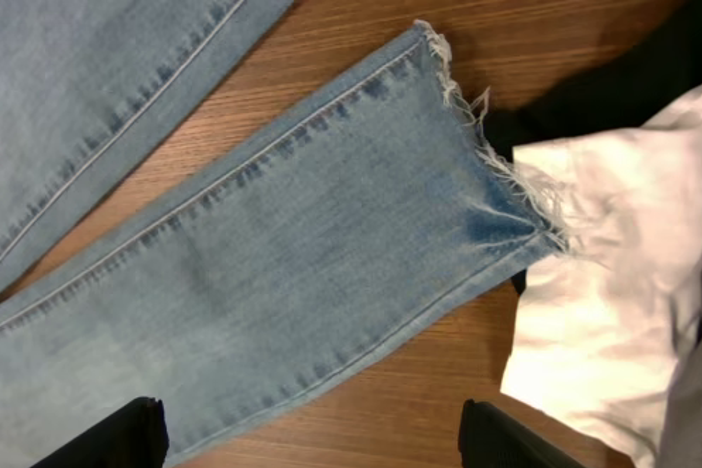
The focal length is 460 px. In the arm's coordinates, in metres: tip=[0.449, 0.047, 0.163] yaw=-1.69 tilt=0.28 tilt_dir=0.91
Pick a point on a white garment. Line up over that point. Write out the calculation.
White garment: pixel (641, 183)
Going straight down, the gripper lands at: (389, 232)
Offset right in the picture ≈ 0.110 m
Offset up in the picture ≈ 0.035 m
Picture right, in the arm's axes = (cos(yaw), sin(yaw)) = (cos(-1.69), sin(-1.69)) = (-0.119, -0.993)
Picture up, in the arm's axes = (-sin(yaw), cos(yaw)) = (0.993, -0.119)
Move = offset right × picture right + offset up × picture up = 0.110 × (-0.119, -0.993) + 0.035 × (0.993, -0.119) = (0.022, -0.113) m
Target = tip + move = (0.449, 0.047) + (0.022, -0.113) = (0.471, -0.066) m
Length of the move = √(0.022² + (-0.113)²) = 0.115 m
Lined up to begin with (within 0.02 m)? 0.115 ≥ 0.02, so no
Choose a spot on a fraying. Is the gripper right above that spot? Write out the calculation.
Fraying: pixel (534, 188)
Going straight down, the gripper lands at: (389, 232)
Offset right in the picture ≈ 0.067 m
Offset up in the picture ≈ 0.030 m
Picture right, in the arm's axes = (cos(yaw), sin(yaw)) = (cos(-1.69), sin(-1.69)) = (-0.119, -0.993)
Picture up, in the arm's axes = (-sin(yaw), cos(yaw)) = (0.993, -0.119)
Move = offset right × picture right + offset up × picture up = 0.067 × (-0.119, -0.993) + 0.030 × (0.993, -0.119) = (0.022, -0.070) m
Target = tip + move = (0.449, 0.047) + (0.022, -0.070) = (0.471, -0.023) m
Length of the move = √(0.022² + (-0.070)²) = 0.073 m
Lined up (within 0.02 m)? 0.073 ≥ 0.02, so no
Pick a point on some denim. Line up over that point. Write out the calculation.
Denim: pixel (28, 92)
Going straight down, the gripper lands at: (389, 232)
Offset right in the picture ≈ -0.234 m
Offset up in the picture ≈ 0.077 m
Picture right, in the arm's axes = (cos(yaw), sin(yaw)) = (cos(-1.69), sin(-1.69)) = (-0.119, -0.993)
Picture up, in the arm's axes = (-sin(yaw), cos(yaw)) = (0.993, -0.119)
Move = offset right × picture right + offset up × picture up = -0.234 × (-0.119, -0.993) + 0.077 × (0.993, -0.119) = (0.104, 0.223) m
Target = tip + move = (0.449, 0.047) + (0.104, 0.223) = (0.553, 0.270) m
Length of the move = √(0.104² + 0.223²) = 0.246 m
Lined up to begin with (within 0.02 m)? 0.246 ≥ 0.02, so no
